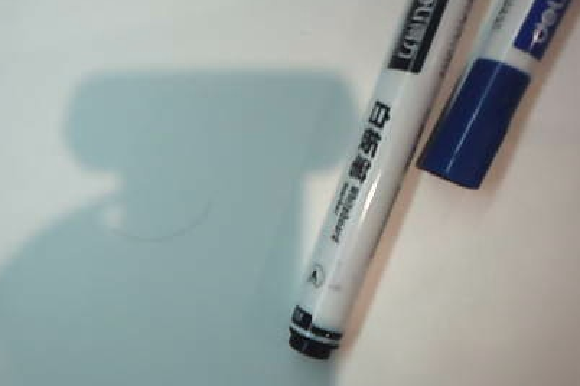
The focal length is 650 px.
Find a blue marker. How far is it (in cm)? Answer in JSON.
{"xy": [460, 150], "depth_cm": 16.9}
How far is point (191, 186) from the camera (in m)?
0.197
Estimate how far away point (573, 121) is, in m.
0.175
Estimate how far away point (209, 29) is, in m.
0.190
